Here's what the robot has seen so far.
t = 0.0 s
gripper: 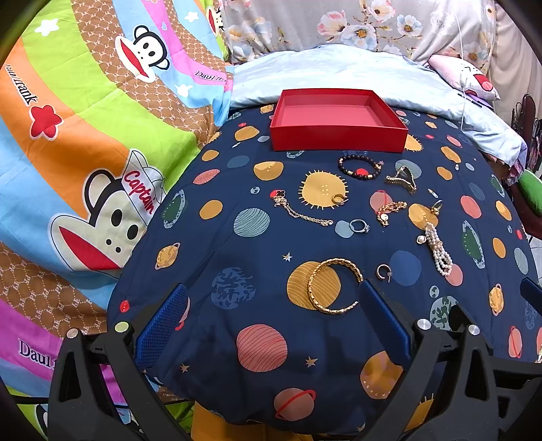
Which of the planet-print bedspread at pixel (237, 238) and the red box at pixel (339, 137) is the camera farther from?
red box
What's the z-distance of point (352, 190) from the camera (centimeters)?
27.3
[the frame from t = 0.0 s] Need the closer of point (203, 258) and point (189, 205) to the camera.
point (203, 258)
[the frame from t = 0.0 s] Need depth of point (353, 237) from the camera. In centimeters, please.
22.7
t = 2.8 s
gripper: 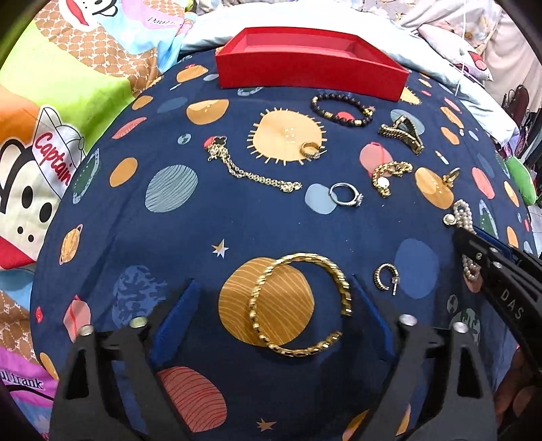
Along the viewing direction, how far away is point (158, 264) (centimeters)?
12.0
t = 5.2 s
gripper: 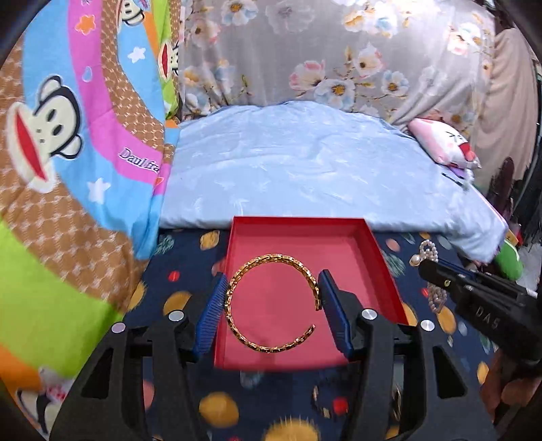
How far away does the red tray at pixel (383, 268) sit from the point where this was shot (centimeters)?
28.3
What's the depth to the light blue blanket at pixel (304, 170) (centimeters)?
51.5
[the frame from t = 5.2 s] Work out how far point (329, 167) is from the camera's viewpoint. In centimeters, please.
53.6
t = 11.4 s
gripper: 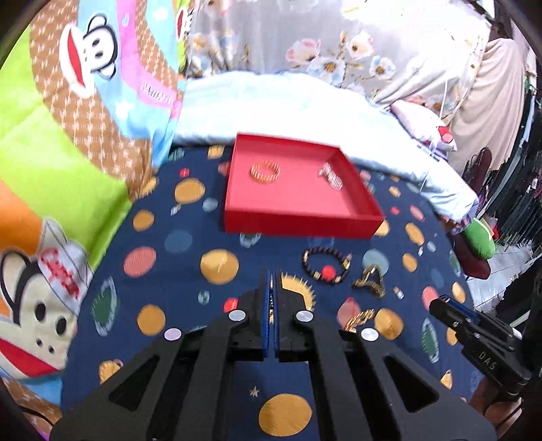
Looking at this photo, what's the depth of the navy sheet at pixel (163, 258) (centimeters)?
24.0
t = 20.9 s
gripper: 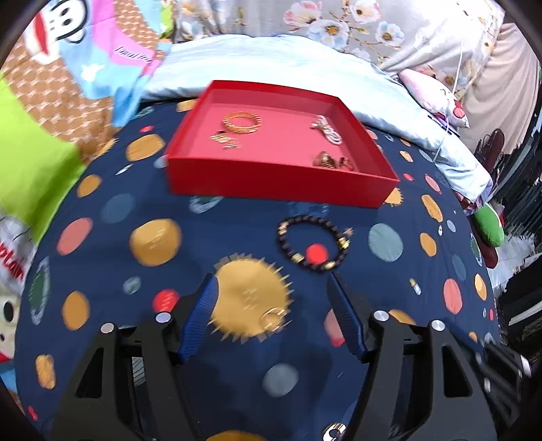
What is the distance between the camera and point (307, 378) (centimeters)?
12.1
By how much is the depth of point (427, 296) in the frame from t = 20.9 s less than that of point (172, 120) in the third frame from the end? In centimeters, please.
51.3
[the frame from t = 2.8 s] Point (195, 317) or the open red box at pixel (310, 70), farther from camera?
open red box at pixel (310, 70)
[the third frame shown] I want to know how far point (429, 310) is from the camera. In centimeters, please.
25.7
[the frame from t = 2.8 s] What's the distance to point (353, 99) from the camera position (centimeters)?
20.0
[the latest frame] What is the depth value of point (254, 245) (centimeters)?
18.0
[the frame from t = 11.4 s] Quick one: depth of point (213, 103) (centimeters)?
56.0
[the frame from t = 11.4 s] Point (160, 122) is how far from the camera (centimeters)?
38.0
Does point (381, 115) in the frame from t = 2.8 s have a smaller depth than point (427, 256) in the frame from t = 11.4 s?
Yes
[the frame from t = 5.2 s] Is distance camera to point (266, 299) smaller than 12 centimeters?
No
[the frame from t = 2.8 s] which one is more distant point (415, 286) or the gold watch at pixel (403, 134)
gold watch at pixel (403, 134)
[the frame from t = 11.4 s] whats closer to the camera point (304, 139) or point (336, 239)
point (336, 239)
